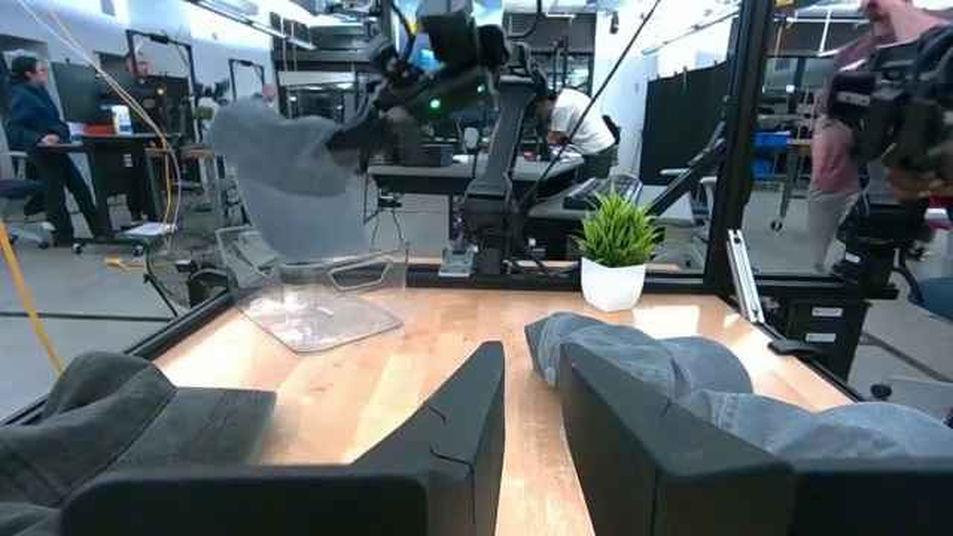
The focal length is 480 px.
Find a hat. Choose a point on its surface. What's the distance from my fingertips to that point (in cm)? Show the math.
Where the fingertips would meet: pixel (525, 356), depth ≈ 11.0 cm
Hat: pixel (300, 180), depth ≈ 56.0 cm
Forward = object depth − fingertip depth = 56.0 − 11.0 = 45.0 cm
Right of the fingertips ≈ -22.0 cm
Down from the fingertips ≈ -12.6 cm
Straight-line distance = √(forward² + right² + down²) = √(45.0² + (-22.0)² + (-12.6)²) = 51.7 cm
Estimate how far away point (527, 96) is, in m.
0.814
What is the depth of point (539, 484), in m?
0.357
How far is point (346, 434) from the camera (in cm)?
41.0
